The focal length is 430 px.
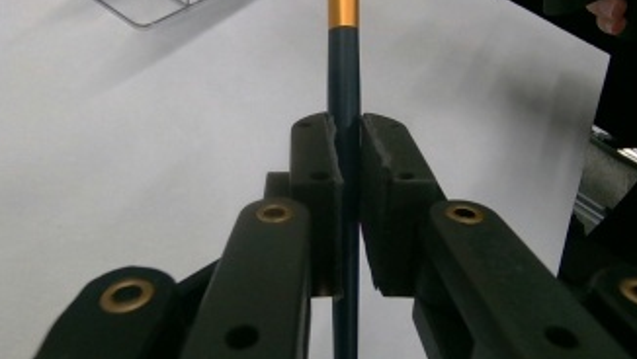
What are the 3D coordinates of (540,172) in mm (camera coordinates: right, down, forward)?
(159, -5, 301)

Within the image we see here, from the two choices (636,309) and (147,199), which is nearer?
(636,309)

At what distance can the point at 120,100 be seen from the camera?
0.242 metres

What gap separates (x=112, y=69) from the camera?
25.5 cm

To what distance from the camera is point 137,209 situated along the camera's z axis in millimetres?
205

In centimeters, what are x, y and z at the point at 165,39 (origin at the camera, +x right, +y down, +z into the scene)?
(-10.1, -9.2, 28.2)

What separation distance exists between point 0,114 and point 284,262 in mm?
224

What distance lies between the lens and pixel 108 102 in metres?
0.240

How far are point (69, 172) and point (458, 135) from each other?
243 millimetres

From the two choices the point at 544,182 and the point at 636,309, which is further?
the point at 544,182

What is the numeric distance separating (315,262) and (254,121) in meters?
0.188

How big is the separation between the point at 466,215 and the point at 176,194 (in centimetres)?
17.1

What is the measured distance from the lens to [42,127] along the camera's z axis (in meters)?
0.219

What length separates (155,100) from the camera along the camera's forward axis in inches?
9.82

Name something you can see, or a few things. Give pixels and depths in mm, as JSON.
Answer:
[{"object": "thin dark stick", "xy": [342, 104], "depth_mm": 98}]

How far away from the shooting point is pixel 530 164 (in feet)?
0.998

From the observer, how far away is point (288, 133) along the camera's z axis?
0.261 meters

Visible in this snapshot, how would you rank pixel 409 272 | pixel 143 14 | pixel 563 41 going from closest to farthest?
1. pixel 409 272
2. pixel 143 14
3. pixel 563 41
